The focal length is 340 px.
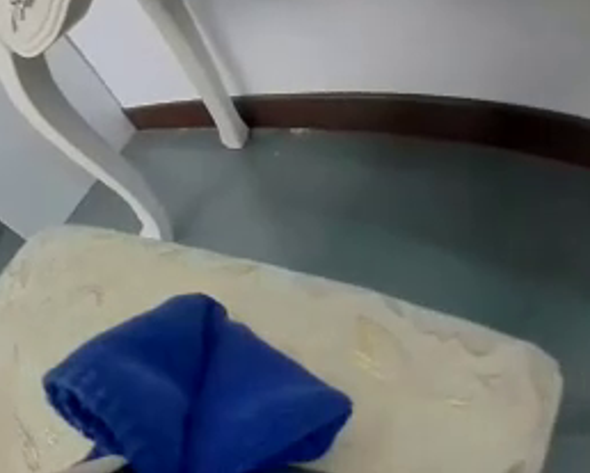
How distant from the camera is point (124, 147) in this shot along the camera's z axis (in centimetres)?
114.4

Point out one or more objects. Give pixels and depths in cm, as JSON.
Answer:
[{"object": "cloth", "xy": [190, 410], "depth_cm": 8.9}, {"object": "seat", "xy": [428, 375], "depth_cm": 10.8}]

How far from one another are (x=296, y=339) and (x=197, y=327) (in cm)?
3.7

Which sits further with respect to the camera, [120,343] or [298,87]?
[298,87]

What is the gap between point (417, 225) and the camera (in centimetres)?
65.9

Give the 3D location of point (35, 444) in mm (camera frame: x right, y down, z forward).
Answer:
(-113, 96, 108)

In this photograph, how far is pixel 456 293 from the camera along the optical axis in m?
0.566

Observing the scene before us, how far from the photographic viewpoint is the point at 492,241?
601mm

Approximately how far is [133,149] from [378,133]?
804 millimetres

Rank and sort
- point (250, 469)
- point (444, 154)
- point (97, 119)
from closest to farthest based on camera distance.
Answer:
point (250, 469), point (444, 154), point (97, 119)

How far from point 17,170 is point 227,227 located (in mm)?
696

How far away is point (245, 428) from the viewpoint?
8.4cm

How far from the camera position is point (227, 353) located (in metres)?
0.104

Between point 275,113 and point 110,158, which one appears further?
point 275,113

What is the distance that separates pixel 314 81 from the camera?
2.592 feet

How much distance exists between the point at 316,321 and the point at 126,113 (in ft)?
4.128

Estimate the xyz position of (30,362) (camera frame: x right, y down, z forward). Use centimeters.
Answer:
(-13.7, 6.6, 13.8)

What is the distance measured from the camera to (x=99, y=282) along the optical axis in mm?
163
